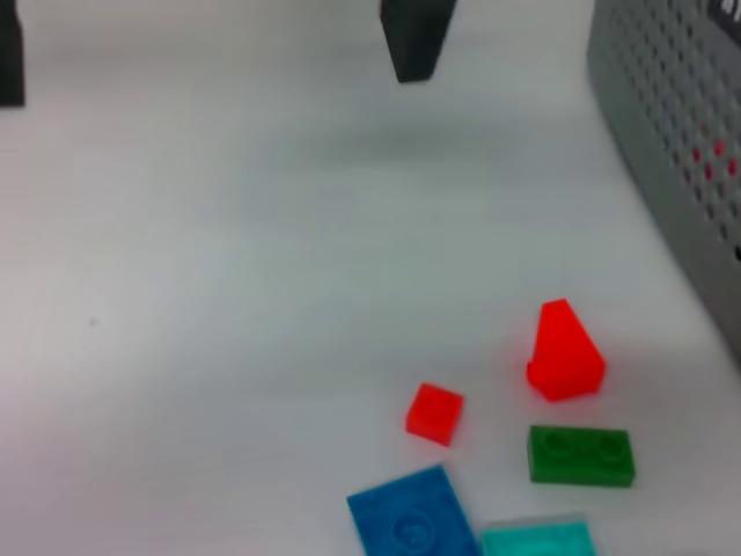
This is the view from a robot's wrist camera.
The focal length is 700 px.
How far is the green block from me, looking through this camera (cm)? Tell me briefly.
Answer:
The green block sits about 22.2 centimetres away.
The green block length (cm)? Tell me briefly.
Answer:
close to 3.2 centimetres
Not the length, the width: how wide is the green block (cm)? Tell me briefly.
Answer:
Close to 1.8 centimetres.
